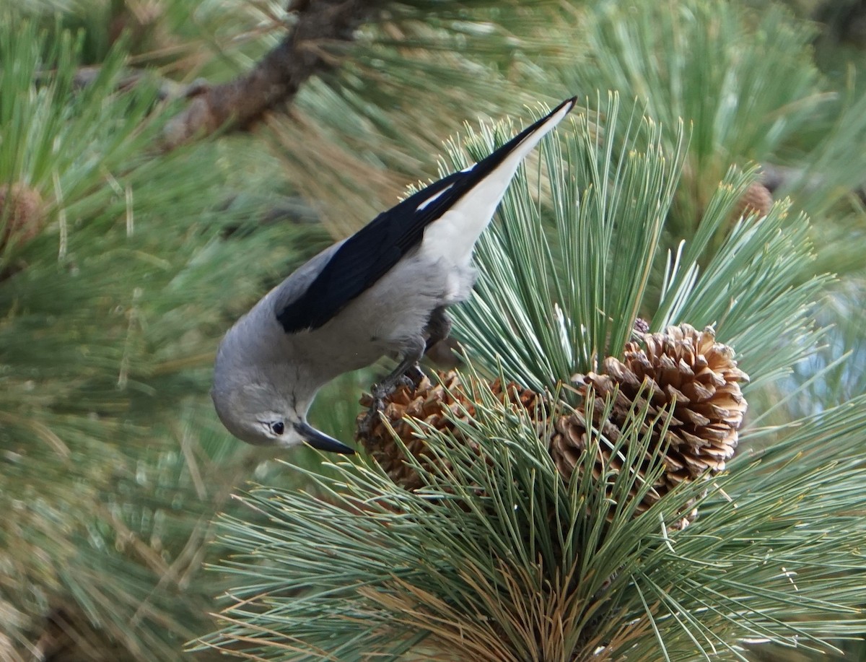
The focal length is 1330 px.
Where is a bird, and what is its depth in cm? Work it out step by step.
Position in the image: (364, 302)
Endpoints: (226, 427), (574, 102)
Apparent size = √((574 - 226)² + (427 - 102)²) = 476 px
Actual size ≈ 25.0 cm
Distance from the camera = focal length × actual size / apparent size = 1330 × 25.0 / 476 = 69.9 cm
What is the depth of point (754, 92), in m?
0.659
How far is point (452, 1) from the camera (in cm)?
67.6
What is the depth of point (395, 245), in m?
0.697
